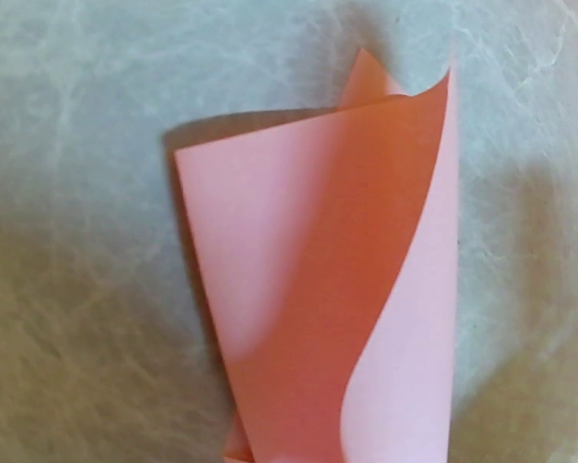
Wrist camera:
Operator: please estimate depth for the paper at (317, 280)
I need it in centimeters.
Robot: 10.7 cm
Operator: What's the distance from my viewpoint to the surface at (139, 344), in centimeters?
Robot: 8.5 cm
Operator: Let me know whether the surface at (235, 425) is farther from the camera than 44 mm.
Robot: yep
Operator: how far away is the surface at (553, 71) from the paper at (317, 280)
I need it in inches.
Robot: 7.1 in
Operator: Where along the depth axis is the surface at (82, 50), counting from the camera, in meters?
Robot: 0.074 m
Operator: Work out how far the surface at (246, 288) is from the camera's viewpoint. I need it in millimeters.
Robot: 98 mm
